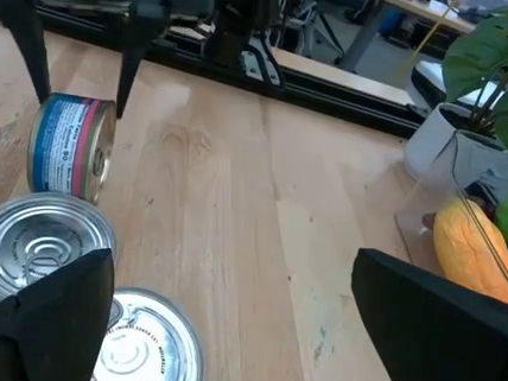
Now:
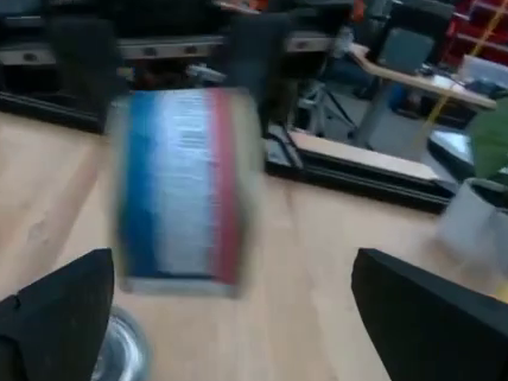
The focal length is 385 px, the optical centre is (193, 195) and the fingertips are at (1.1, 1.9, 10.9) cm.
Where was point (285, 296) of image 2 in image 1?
[251, 205]
